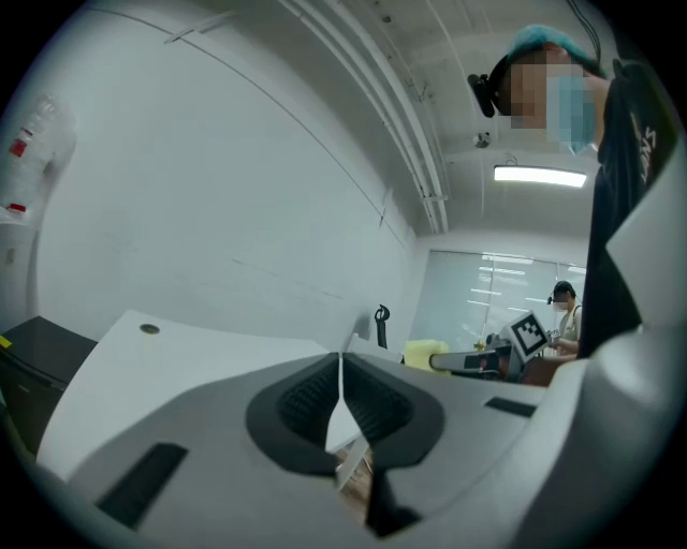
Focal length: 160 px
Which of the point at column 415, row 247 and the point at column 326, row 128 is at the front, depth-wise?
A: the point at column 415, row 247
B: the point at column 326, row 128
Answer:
B
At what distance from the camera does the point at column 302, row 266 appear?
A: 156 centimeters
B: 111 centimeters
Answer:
B
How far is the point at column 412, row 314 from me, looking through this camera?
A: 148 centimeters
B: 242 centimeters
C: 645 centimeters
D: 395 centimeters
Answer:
B
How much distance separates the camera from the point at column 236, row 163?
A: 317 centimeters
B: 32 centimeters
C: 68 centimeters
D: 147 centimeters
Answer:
C
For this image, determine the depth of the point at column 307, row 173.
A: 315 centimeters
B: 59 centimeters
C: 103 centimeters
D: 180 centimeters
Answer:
C
